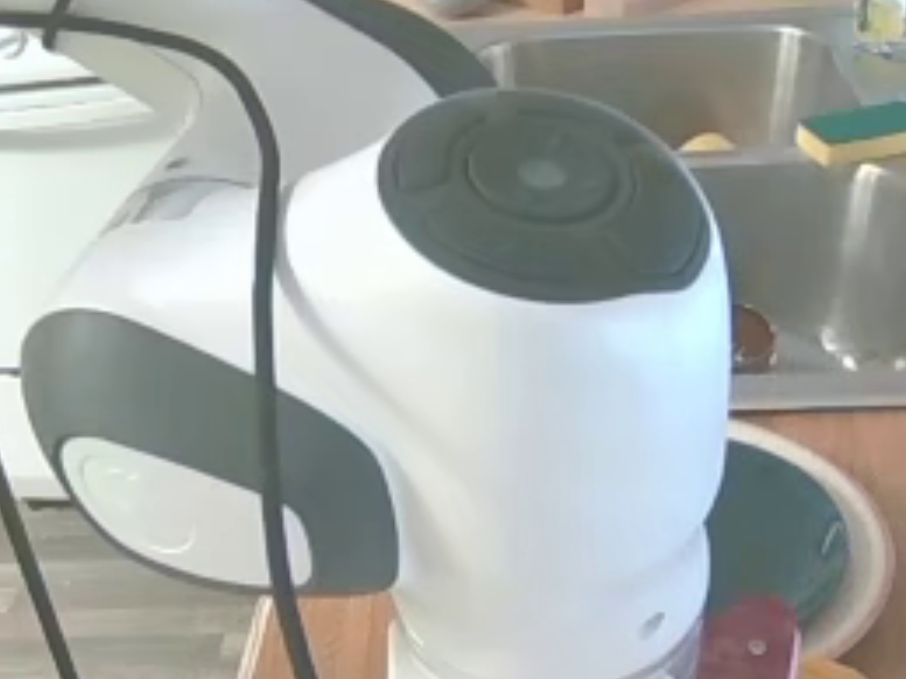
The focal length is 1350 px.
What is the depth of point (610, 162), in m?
0.285
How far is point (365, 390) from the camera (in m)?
0.297
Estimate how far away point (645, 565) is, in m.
0.317
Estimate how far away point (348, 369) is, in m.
0.296
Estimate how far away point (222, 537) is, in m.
0.325
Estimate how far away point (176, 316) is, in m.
0.311
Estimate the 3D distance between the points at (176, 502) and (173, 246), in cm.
6.1
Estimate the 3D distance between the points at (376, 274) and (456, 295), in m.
0.020
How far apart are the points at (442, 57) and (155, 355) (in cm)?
13.7
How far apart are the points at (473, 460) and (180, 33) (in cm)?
17.6
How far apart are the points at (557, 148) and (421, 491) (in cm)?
8.2
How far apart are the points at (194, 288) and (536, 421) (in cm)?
8.7
